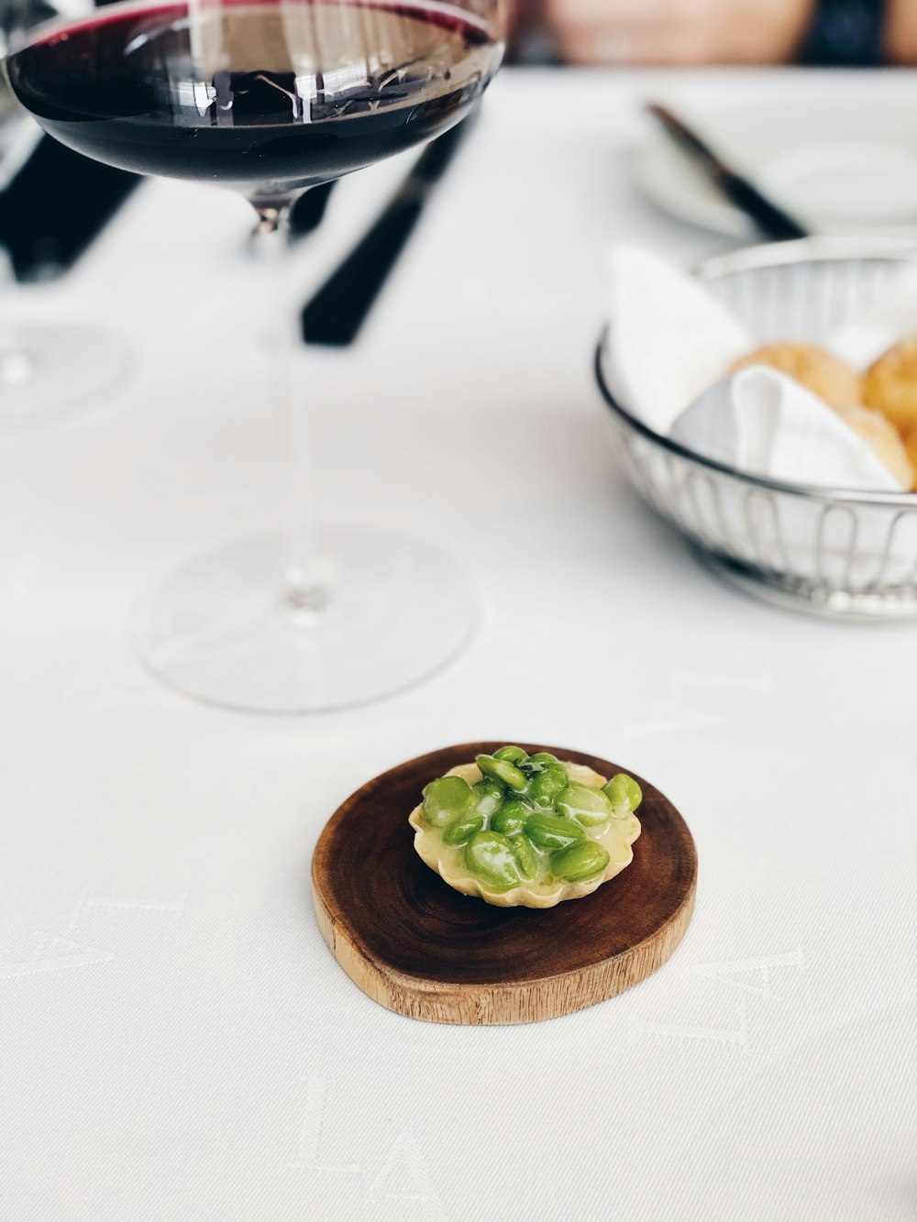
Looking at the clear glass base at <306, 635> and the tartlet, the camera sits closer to the tartlet.
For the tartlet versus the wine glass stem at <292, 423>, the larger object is the wine glass stem.
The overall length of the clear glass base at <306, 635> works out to 0.100 meters.
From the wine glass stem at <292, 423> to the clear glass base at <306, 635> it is 0.062 meters.
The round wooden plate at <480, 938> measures 0.086 meters across.
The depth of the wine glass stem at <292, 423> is 0.573 meters.
